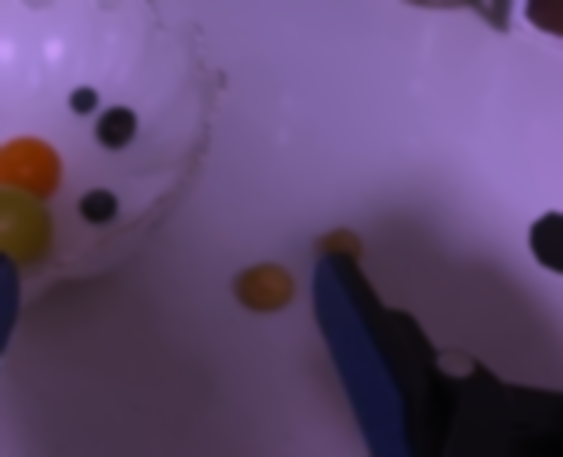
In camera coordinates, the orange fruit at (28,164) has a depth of 29 cm.
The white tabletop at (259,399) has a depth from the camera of 26 cm.
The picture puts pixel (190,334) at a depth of 28 cm.
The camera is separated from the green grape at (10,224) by 26 cm.
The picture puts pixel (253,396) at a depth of 26 cm.
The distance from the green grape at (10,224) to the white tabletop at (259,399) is 16 cm.
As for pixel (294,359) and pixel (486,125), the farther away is pixel (486,125).
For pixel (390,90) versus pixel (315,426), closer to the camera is pixel (315,426).
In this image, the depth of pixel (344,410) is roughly 26 cm.
